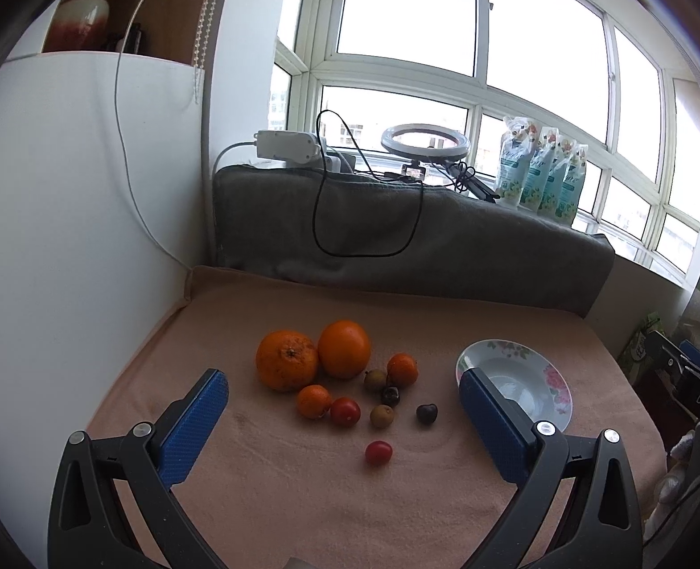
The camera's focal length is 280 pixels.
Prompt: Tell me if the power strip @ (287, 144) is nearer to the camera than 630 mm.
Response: Yes.

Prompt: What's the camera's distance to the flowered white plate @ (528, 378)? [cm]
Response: Roughly 31.4 cm.

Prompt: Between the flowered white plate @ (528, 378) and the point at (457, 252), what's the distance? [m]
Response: Roughly 0.225 m.

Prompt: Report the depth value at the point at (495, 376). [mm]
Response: Roughly 326 mm.

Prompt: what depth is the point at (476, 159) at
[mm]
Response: Roughly 1045 mm.

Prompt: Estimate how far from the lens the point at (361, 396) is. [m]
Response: Roughly 0.295 m.

